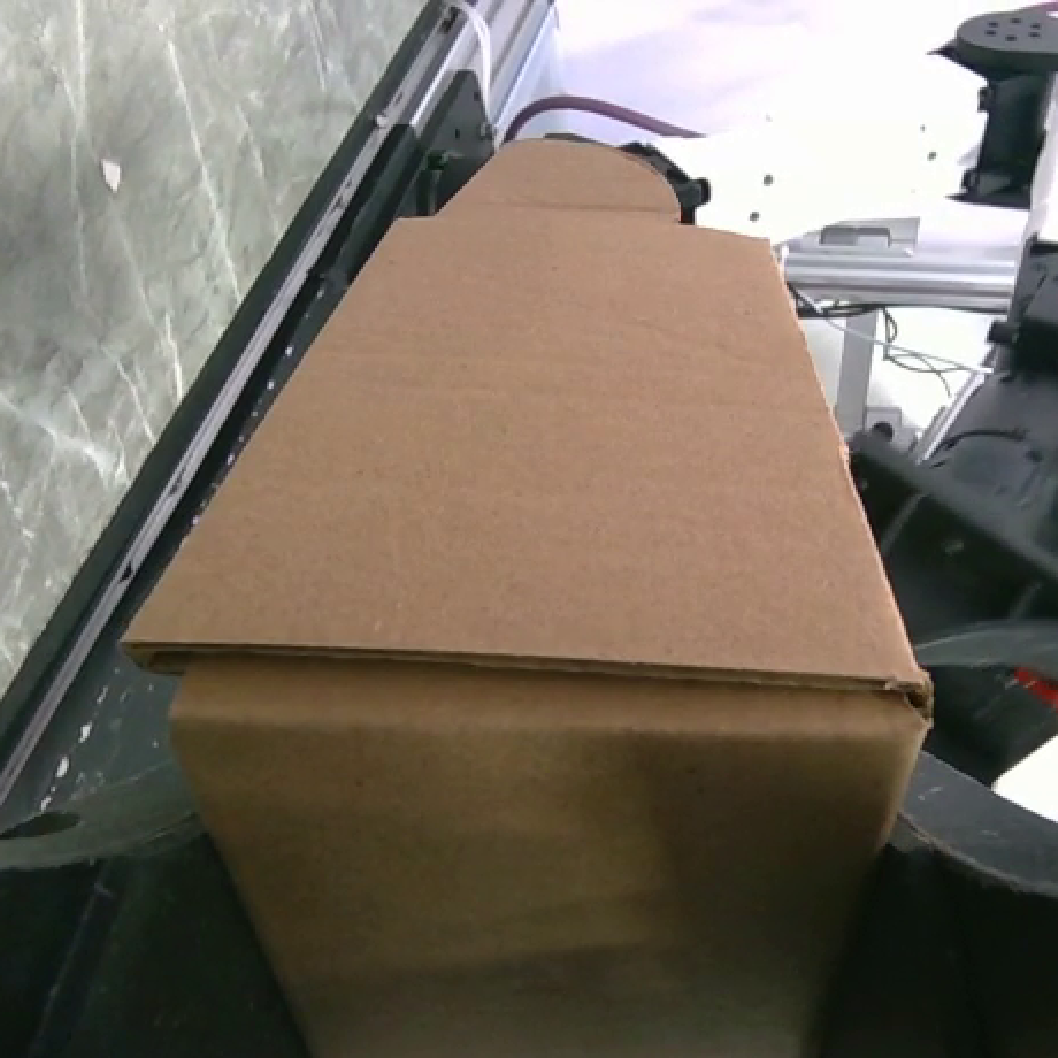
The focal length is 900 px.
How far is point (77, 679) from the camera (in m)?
0.299
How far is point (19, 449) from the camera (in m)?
0.266
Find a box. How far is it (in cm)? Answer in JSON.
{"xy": [555, 695], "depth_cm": 6.5}
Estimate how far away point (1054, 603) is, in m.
0.234
